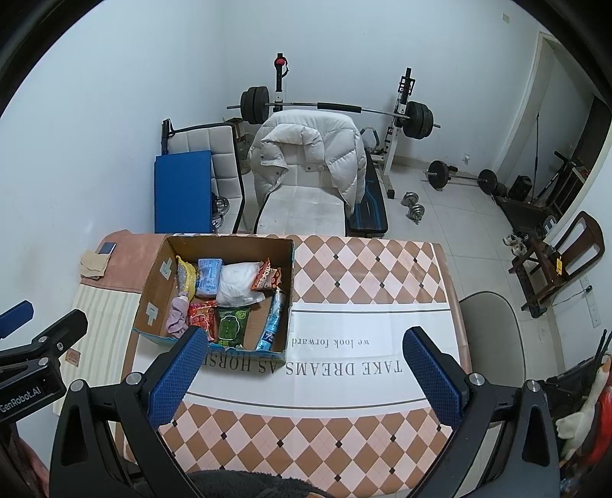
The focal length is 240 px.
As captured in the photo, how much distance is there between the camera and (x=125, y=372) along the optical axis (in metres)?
0.42

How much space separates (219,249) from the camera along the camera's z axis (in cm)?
55.7

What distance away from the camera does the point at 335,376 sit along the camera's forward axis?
45.8cm

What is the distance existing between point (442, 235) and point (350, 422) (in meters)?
1.70

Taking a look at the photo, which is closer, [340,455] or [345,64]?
[340,455]

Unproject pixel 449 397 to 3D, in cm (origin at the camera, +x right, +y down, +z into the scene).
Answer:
(5.5, 5.2, 6.4)

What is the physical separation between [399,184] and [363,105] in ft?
2.61

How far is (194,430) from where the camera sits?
36.7 centimetres

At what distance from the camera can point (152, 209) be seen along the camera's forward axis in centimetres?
97.6

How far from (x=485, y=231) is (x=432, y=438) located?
207.1 centimetres

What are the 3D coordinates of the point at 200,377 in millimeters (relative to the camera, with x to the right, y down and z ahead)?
(-226, 262, 440)

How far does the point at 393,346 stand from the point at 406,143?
7.110ft

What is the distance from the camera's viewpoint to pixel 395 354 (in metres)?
0.48

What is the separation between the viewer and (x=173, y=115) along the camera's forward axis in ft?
3.19

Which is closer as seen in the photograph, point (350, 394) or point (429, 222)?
point (350, 394)

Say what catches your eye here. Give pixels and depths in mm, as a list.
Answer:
- white bag [239,284]: 508 mm
- checkered cloth [363,268]: 613 mm
- pink cloth [176,316]: 461 mm
- green pack [231,326]: 465 mm
- open cardboard box [157,284]: 493 mm

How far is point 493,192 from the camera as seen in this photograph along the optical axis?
2.00 metres
